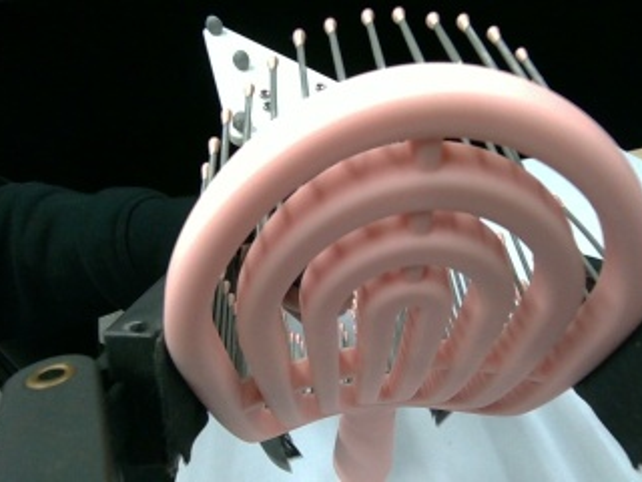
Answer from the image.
Input: How far from the camera would you say the surface at (526, 21) is in inches? Leave out the unit.
Output: 38.5
Input: How far does the camera sit from the surface at (317, 61) in inches? Leave out the unit.
Output: 38.4
Input: Tell me how far into the scene the surface at (556, 63) sits, measured from the camera. Measure in inches. Leave out the unit.
Output: 40.9
Input: I need to know: is the surface at (582, 77) over 20 in from the camera?
Output: Yes.
Input: What's the as-the-crow-flies distance from the surface at (67, 71) to the surface at (554, 33) in inches? Leave out the unit.
Output: 43.6
Input: Determine whether the surface at (574, 442) is located at a distance greater than 7 in from the camera.
Output: Yes.
Input: How far away from the viewer does the surface at (554, 33) sit in inches? Leave out the unit.
Output: 39.2
Input: Give the depth of the surface at (67, 71) relative to the camera. Measure in inches. Leave out the unit.
Output: 38.0
